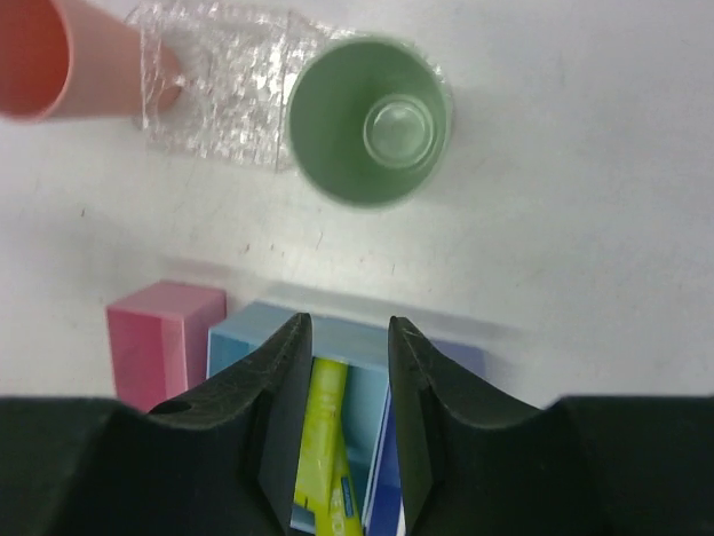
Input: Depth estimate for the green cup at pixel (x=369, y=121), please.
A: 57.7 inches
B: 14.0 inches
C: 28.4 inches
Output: B: 14.0 inches
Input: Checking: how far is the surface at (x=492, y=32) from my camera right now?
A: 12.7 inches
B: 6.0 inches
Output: A: 12.7 inches
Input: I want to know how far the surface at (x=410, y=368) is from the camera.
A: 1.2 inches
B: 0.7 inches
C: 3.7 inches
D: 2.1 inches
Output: C: 3.7 inches
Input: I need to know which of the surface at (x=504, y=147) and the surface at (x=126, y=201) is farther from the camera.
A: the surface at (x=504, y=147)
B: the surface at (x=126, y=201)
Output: B: the surface at (x=126, y=201)
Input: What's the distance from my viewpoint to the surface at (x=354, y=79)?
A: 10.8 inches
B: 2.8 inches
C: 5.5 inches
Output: A: 10.8 inches
